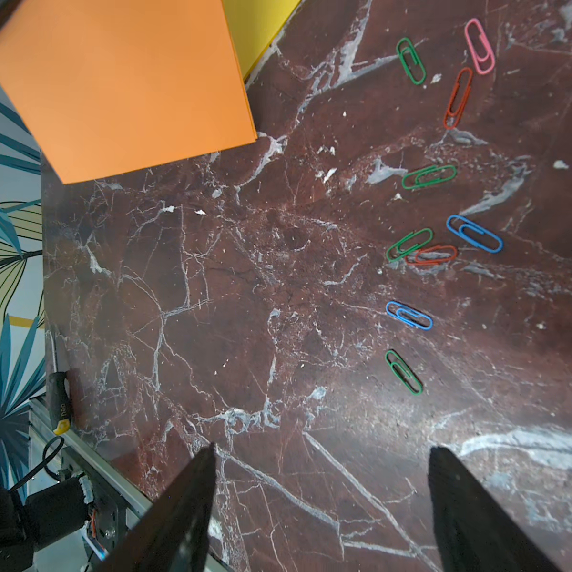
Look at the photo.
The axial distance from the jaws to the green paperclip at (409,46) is 15.4cm.
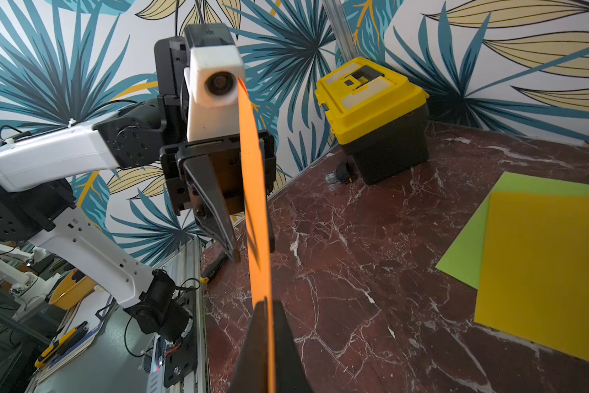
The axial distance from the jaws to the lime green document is 20.1cm.
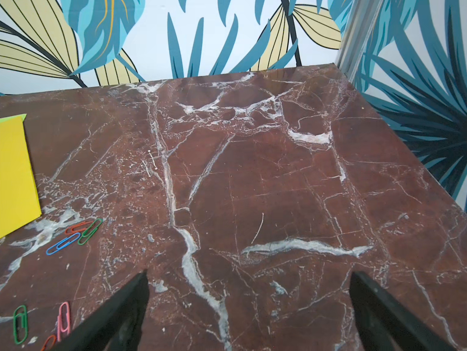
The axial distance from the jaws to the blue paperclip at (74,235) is 9.6cm.
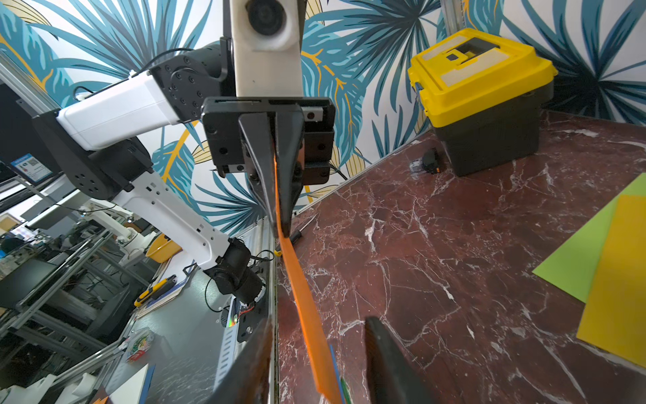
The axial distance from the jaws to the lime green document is 16.1cm.
